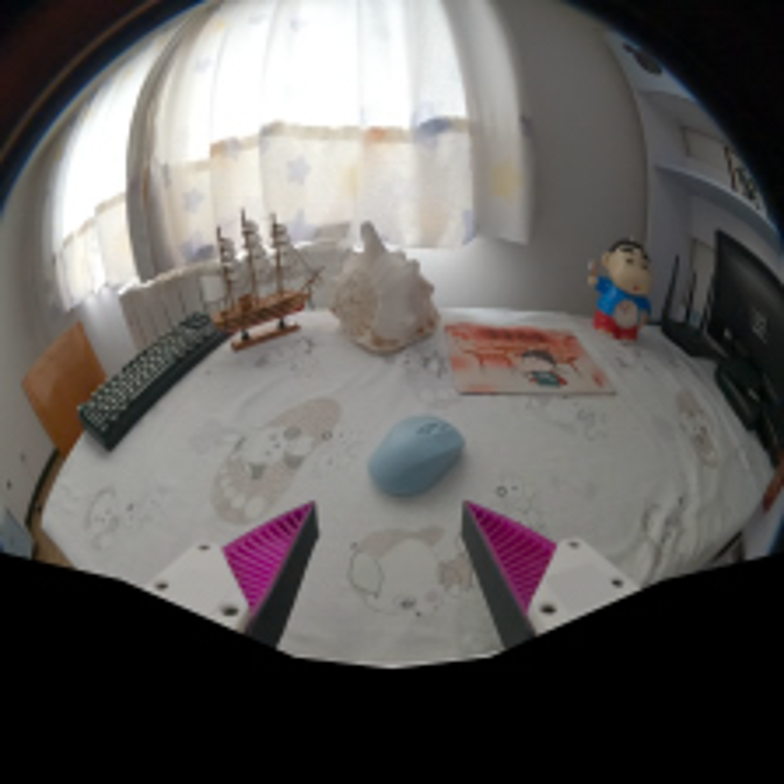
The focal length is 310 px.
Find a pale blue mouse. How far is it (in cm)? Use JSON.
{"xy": [418, 449], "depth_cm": 27.0}
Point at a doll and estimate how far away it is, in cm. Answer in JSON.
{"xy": [621, 309], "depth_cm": 47.4}
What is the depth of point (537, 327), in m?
0.537
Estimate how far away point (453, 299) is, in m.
0.791
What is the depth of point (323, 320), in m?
0.566
